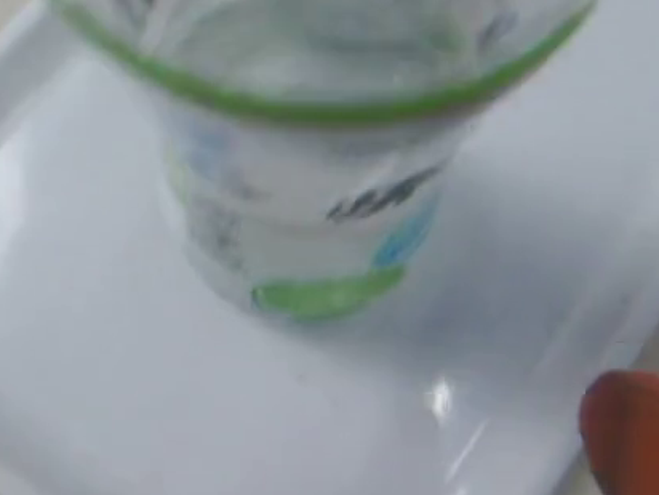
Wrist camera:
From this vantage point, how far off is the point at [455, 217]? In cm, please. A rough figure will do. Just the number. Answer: 22
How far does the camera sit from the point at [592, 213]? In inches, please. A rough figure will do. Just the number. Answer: 9
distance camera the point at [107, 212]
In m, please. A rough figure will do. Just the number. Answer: 0.21
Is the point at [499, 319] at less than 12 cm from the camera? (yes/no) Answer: No
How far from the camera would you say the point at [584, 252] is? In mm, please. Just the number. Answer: 219
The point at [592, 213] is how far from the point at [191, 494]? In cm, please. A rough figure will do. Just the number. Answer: 13
